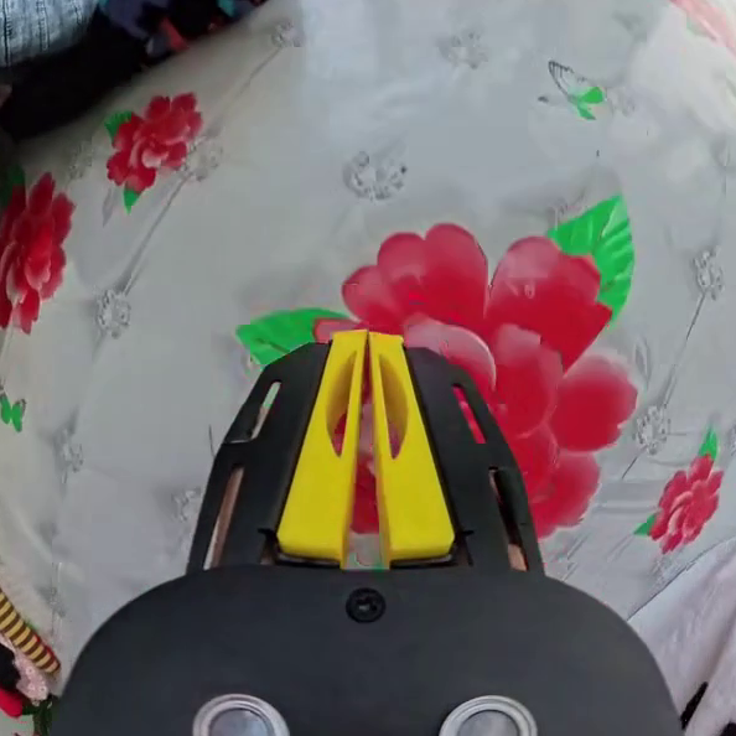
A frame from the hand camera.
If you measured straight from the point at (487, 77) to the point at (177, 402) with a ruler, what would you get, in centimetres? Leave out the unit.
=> 30.6
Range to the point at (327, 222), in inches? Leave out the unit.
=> 7.7
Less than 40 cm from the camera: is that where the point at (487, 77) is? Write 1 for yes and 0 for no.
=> 1
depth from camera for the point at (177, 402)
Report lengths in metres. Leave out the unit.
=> 0.212
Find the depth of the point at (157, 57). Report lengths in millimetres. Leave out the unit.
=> 178
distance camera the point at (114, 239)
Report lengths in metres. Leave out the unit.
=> 0.204
